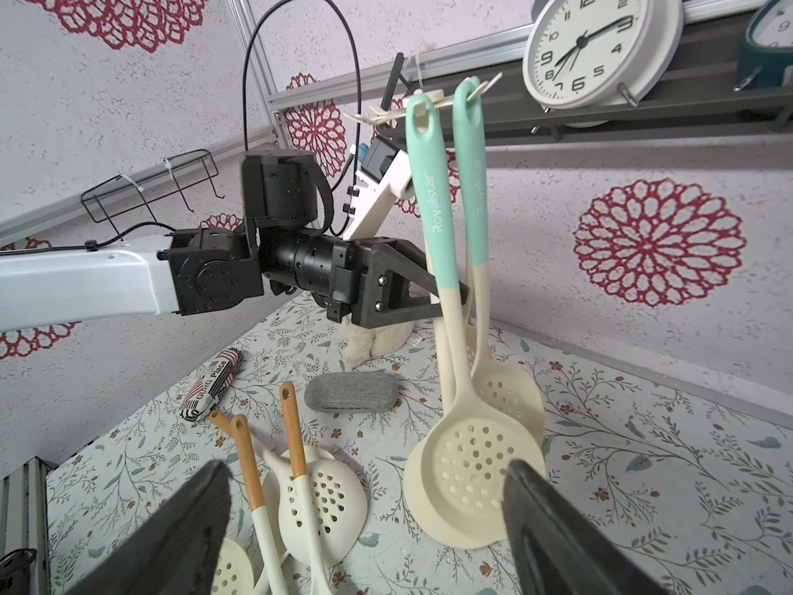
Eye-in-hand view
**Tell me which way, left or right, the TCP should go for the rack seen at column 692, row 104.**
right

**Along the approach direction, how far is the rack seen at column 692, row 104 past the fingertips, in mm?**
229

